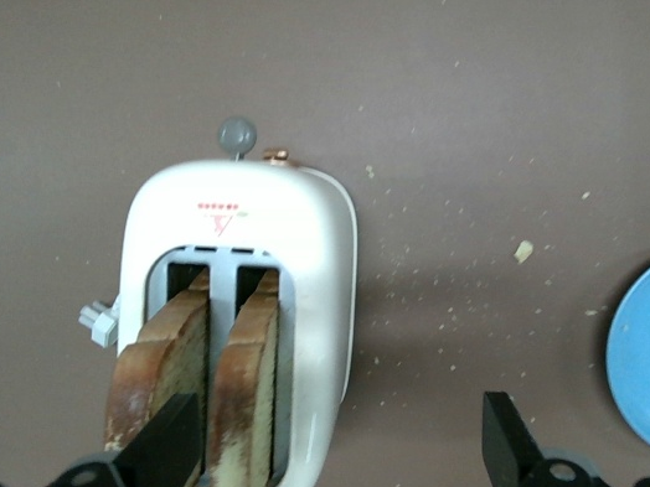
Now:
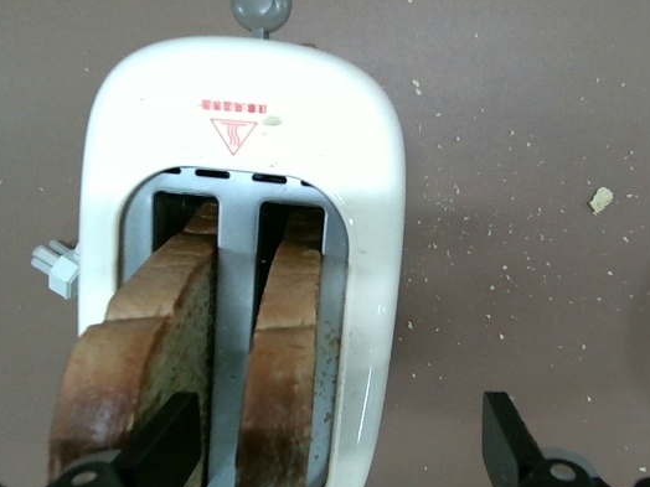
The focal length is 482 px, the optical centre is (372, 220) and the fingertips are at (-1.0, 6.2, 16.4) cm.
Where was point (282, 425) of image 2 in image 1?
[236, 397]
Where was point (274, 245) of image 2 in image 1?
[248, 295]
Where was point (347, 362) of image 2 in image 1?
[298, 374]
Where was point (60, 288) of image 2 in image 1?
[100, 338]
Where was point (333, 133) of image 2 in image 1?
[281, 219]
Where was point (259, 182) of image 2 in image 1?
[236, 253]
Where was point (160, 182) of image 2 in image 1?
[172, 256]
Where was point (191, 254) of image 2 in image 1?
[192, 302]
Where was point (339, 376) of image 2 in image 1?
[293, 384]
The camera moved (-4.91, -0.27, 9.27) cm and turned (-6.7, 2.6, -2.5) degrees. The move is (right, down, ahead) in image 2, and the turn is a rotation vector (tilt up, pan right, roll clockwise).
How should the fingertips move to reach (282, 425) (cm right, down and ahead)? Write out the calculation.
In image 1: (236, 397)
Lens distortion: small
With the camera's turn undone = (236, 397) rotated by (6.7, -2.6, 2.5) degrees = (211, 331)
Disparity in y = 331 - 425 = -94 px
Pixels from centre = 331 - 220 = 111 px
Depth = (focal length * move down - pixels from centre * move ahead) / disparity = (482 * (-0.27) - 111 * 9.27) / (-94) = (-130.14 - 1028.97) / (-94) = -1159.11 / (-94) = 12.3 cm
Right of the camera = (x - centre x) * depth / focal length = (282 - 372) * 12.3 / 482 = -2.3 cm
Down from the camera = (y - centre y) * depth / focal length = (425 - 220) * 12.3 / 482 = 5.2 cm
Offset = (right, down, depth) - fingertips = (-2.3, 5.2, 12.3) - (-1.0, 6.2, 16.4) = (-1.3, -1.0, -4.1) cm
If I closed now, would that point be between the fingertips? maybe
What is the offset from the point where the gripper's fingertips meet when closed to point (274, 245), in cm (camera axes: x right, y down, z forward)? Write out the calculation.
In image 1: (248, 295)
Lens distortion: small
With the camera's turn undone = (248, 295) rotated by (6.7, -2.6, 2.5) degrees = (224, 233)
Disparity in x = 224 - 274 = -50 px
Pixels from centre = 224 - 372 = -148 px
Depth = (focal length * move right - pixels from centre * move ahead) / disparity = (482 * (-4.91) - (-148) * 9.27) / (-50) = (-2366.62 - (-1371.96)) / (-50) = -994.66 / (-50) = 19.9 cm
Right of the camera = (x - centre x) * depth / focal length = (274 - 372) * 19.9 / 482 = -4.0 cm
Down from the camera = (y - centre y) * depth / focal length = (245 - 220) * 19.9 / 482 = 1.0 cm
Offset = (right, down, depth) - fingertips = (-4.0, 1.0, 19.9) - (-1.0, 6.2, 16.4) = (-3.0, -5.2, 3.5) cm
If I closed now, would that point be between the fingertips? no
